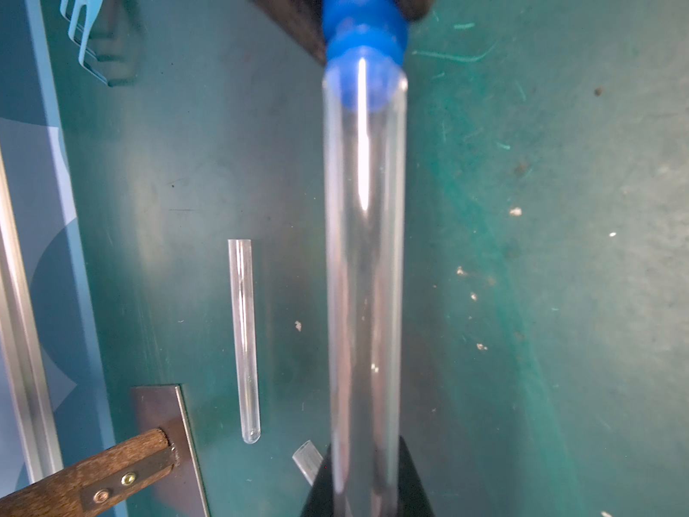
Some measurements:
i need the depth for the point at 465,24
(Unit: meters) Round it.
The point at 465,24 sits about 0.12 meters away.
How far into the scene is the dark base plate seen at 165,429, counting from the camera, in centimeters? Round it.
Around 32 centimeters.
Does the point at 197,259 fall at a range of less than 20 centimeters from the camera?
No
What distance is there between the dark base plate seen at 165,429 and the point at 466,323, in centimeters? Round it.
Roughly 35 centimeters.
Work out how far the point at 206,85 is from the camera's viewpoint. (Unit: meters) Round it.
It's roughly 0.23 meters from the lens.
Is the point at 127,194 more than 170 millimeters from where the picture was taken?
Yes
